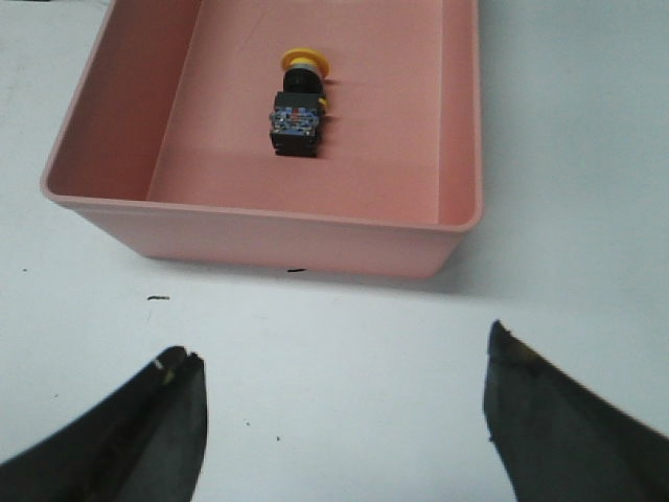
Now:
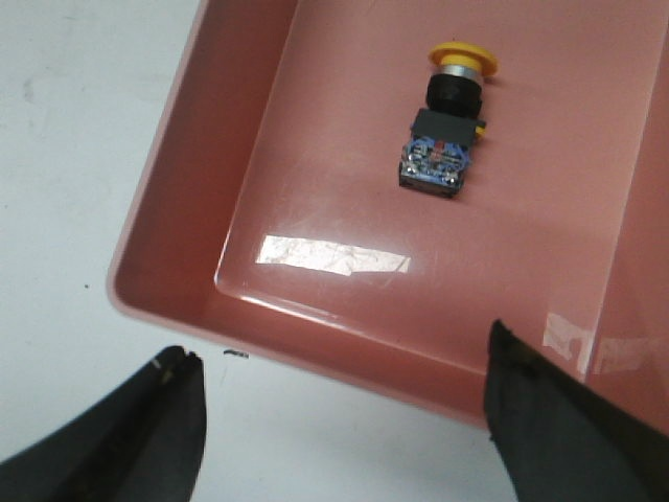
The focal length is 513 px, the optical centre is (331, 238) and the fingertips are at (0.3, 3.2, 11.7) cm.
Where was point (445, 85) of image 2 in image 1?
[293, 75]
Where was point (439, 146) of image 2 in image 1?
[295, 111]
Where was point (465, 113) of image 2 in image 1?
[311, 91]
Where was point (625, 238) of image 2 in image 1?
[444, 163]
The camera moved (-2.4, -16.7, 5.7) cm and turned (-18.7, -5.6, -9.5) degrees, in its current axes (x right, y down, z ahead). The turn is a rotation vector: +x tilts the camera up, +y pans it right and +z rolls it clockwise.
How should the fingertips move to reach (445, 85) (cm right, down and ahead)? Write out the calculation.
In image 1: (293, 75)
Lens distortion: small
Corrected for the turn = (293, 75) rotated by (18.7, 5.6, 9.5) degrees = (389, -139)
Parallax in y = -139 - 85 = -224 px
Pixels from centre = -139 - 238 = -377 px
Depth = (focal length * move down - pixels from centre * move ahead) / parallax = (513 * (-16.7) - (-377) * 5.7) / (-224) = (-8567.1 - (-2148.9)) / (-224) = -6418.2 / (-224) = 28.7 cm
Right of the camera = (x - centre x) * depth / focal length = (445 - 331) * 28.7 / 513 = 6.4 cm
Down from the camera = (y - centre y) * depth / focal length = (85 - 238) * 28.7 / 513 = -8.6 cm
From the fingertips = (right, down, depth) - fingertips = (6.4, -8.6, 28.7) - (0.3, 3.2, 11.7) = (6.1, -11.8, 17.0) cm
If I closed now, would that point be between the fingertips? no
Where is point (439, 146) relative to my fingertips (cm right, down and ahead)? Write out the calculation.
In image 1: (295, 111)
Lens distortion: small
Corrected for the turn = (295, 111) rotated by (18.7, 5.6, 9.5) degrees = (384, -90)
Parallax in y = -90 - 146 = -236 px
Pixels from centre = -90 - 238 = -328 px
Depth = (focal length * move down - pixels from centre * move ahead) / parallax = (513 * (-16.7) - (-328) * 5.7) / (-236) = (-8567.1 - (-1869.6)) / (-236) = -6697.5 / (-236) = 28.4 cm
Right of the camera = (x - centre x) * depth / focal length = (439 - 331) * 28.4 / 513 = 6.0 cm
Down from the camera = (y - centre y) * depth / focal length = (146 - 238) * 28.4 / 513 = -5.1 cm
From the fingertips = (right, down, depth) - fingertips = (6.0, -5.1, 28.4) - (0.3, 3.2, 11.7) = (5.7, -8.3, 16.7) cm
If I closed now, would that point be between the fingertips? no
